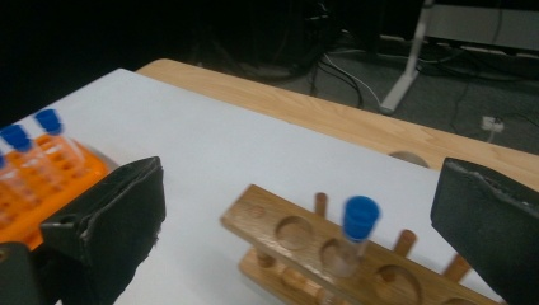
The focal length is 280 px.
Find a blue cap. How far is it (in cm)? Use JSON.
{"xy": [361, 211], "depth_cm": 12.6}
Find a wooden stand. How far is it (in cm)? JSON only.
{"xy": [293, 237], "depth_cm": 16.5}
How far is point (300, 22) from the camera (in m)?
1.45
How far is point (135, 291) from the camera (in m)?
0.23
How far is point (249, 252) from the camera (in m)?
0.23
